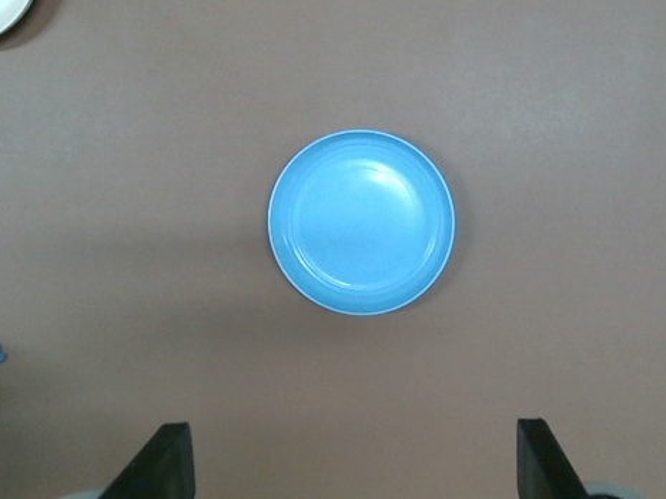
Prompt: Tool tip moves 200 millimeters along its heading. Still short of the blue plate at 362,217 afterwards? Yes or no?
Response: yes

Prompt: pointing line of jaws within 10 millimeters of the blue plate at 362,217
Yes or no?
Response: no

